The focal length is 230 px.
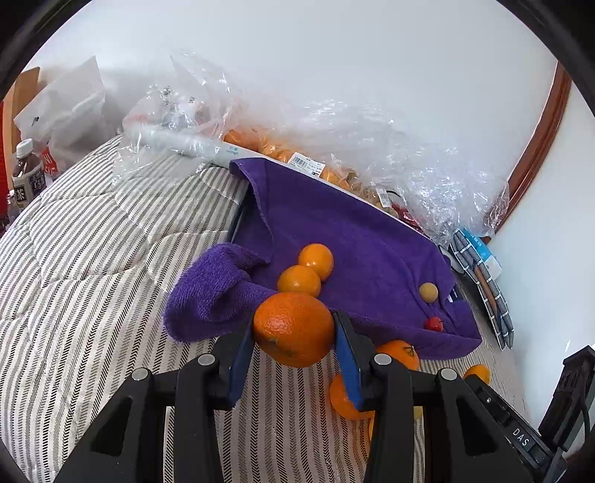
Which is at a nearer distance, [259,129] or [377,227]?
[377,227]

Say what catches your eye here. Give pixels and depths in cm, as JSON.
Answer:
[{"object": "orange", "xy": [294, 329], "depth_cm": 9.7}]

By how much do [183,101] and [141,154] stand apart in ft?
0.340

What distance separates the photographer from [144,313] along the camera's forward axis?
12.4 centimetres

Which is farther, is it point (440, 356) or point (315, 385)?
point (440, 356)

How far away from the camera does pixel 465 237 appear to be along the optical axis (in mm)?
383

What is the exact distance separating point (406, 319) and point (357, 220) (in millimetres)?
158

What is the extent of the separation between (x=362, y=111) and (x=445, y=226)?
0.275 m

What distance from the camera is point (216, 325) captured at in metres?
0.134

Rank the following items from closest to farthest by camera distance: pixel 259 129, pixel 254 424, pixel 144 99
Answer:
pixel 254 424
pixel 144 99
pixel 259 129

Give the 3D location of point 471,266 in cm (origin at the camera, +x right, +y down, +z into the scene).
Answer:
(37.3, 2.0, 37.3)

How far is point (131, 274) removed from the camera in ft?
0.448

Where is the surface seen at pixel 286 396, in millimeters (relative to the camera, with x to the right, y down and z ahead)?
(-5, 90, 129)

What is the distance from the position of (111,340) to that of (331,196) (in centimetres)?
29.4

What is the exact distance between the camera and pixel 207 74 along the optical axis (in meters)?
0.174

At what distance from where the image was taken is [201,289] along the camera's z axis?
0.118m

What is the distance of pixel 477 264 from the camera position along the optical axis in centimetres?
36.2

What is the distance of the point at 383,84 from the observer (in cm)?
33.2
